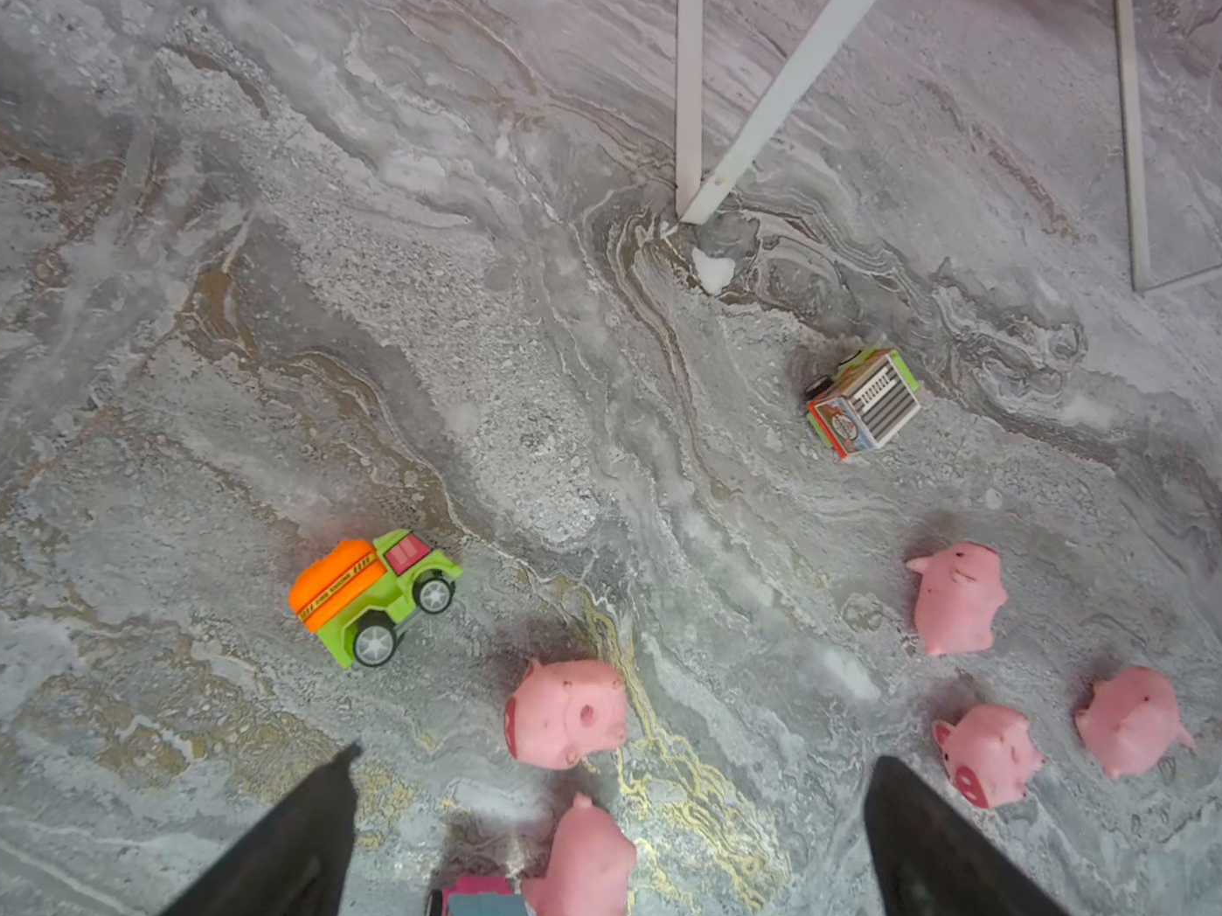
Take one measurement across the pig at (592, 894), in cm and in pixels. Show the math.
Real span ≈ 3.0 cm
Edge pixels: (547, 867), (626, 915)
Span in pixels = √((626 - 547)² + (915 - 867)²) = 92 px
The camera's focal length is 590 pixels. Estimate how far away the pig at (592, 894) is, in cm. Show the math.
Depth = focal length · real span / span in pixels = 590 · 3.0 / 92 = 19.2 cm
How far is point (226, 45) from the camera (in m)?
0.217
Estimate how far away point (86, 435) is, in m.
0.193
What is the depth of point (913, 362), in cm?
29.0
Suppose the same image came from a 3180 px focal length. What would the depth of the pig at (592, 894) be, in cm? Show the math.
Depth = focal length · real span / span in pixels = 3180 · 3.0 / 92 = 103.7 cm
